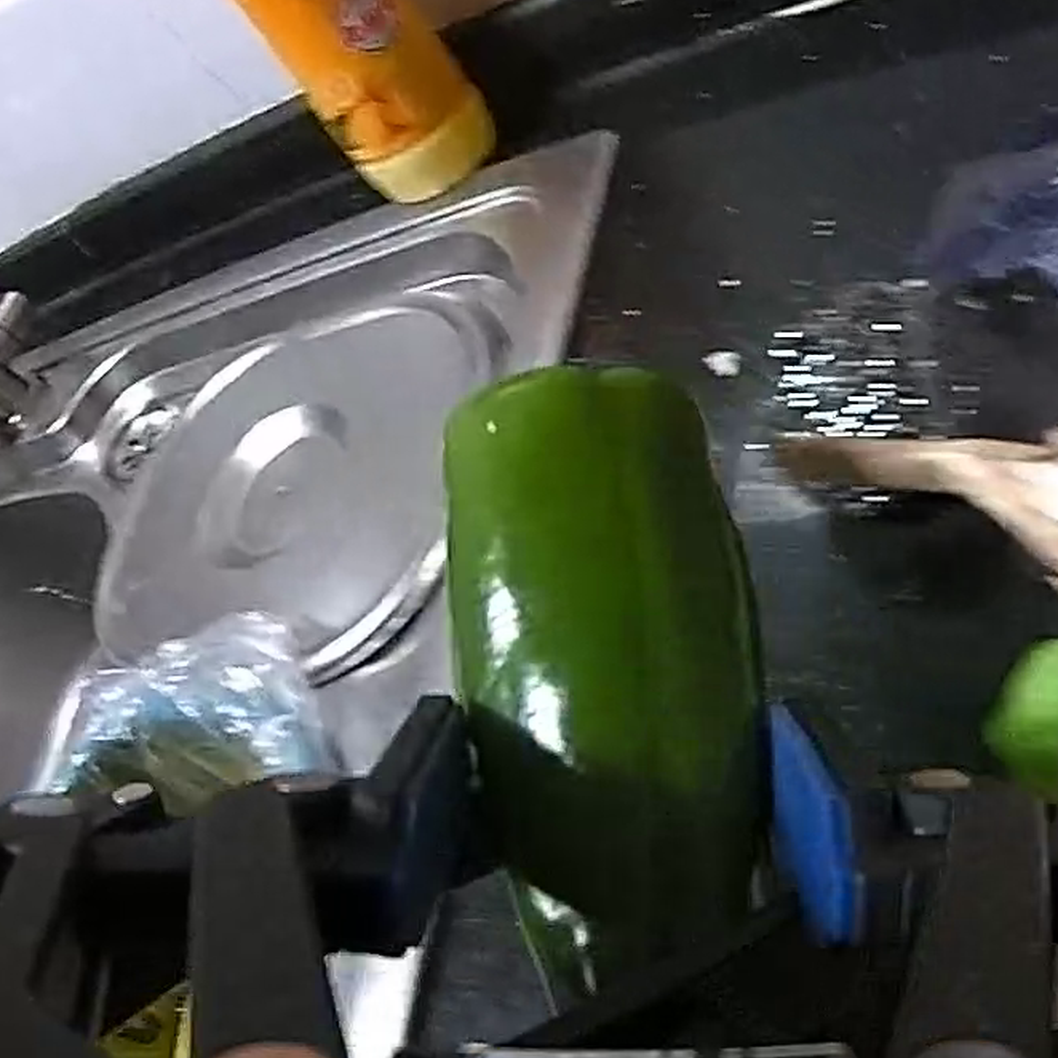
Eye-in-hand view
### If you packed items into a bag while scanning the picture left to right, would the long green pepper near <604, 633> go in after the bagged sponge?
Yes.

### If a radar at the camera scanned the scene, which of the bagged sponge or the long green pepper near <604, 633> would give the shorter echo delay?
The long green pepper.

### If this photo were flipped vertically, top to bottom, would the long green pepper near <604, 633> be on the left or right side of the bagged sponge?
Right.

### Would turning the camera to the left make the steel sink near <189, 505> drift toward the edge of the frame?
No.

